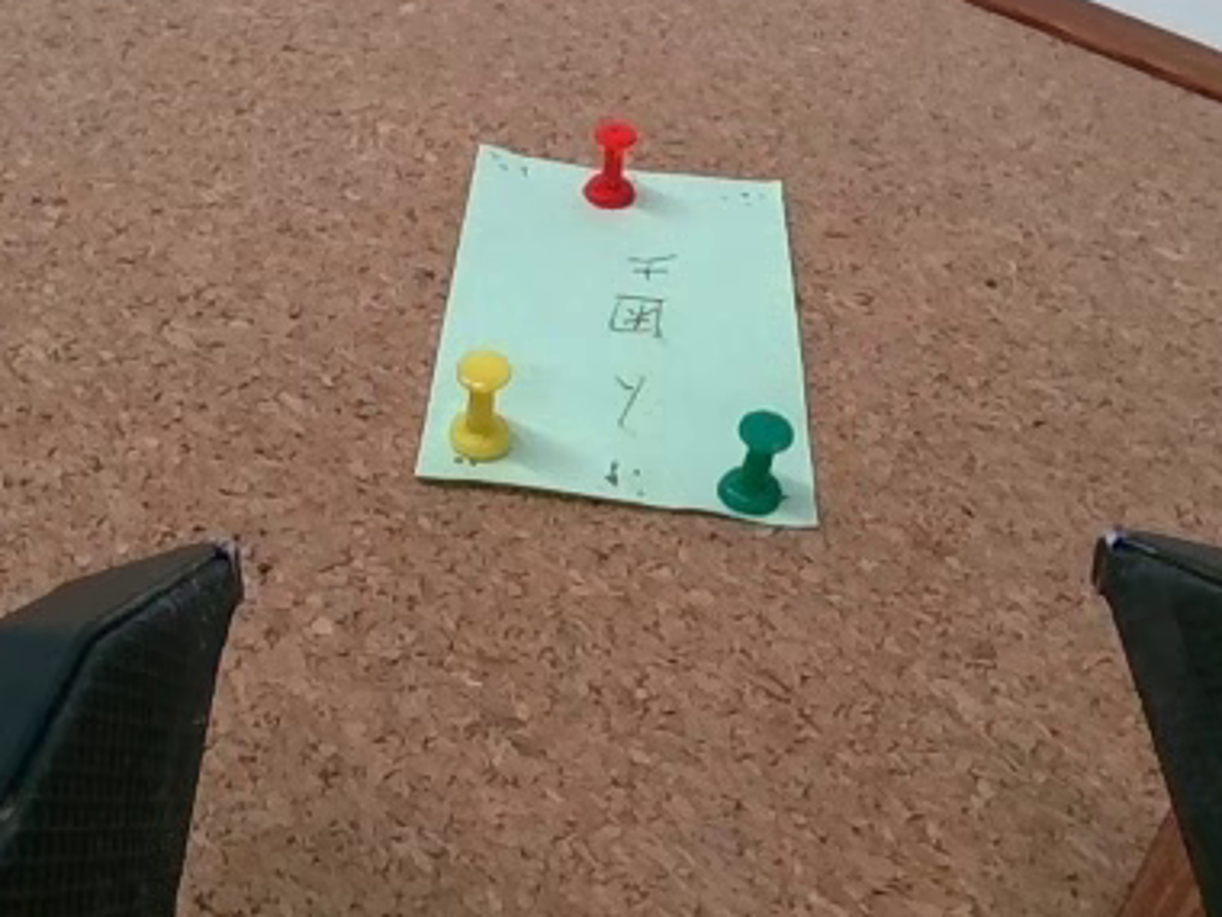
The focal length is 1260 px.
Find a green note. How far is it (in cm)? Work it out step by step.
Position in the image: (641, 323)
Edge pixels: (448, 310), (798, 357)
Apparent size = √((798 − 448)² + (357 − 310)²) = 353 px
Actual size ≈ 5.0 cm
Depth = focal length × actual size ÷ apparent size = 1260 × 5.0 ÷ 353 = 17.8 cm
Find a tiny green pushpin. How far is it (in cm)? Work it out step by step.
Position in the image: (747, 490)
Edge pixels: (742, 513), (776, 416)
Apparent size = √((776 − 742)² + (513 − 416)²) = 103 px
Actual size ≈ 1.3 cm
Depth = focal length × actual size ÷ apparent size = 1260 × 1.3 ÷ 103 = 15.9 cm
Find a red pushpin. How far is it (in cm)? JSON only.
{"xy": [606, 191], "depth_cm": 20.0}
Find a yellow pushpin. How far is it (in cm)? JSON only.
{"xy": [483, 371], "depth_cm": 15.1}
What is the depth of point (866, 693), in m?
0.14
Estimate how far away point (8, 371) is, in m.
0.16
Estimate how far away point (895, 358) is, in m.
0.18
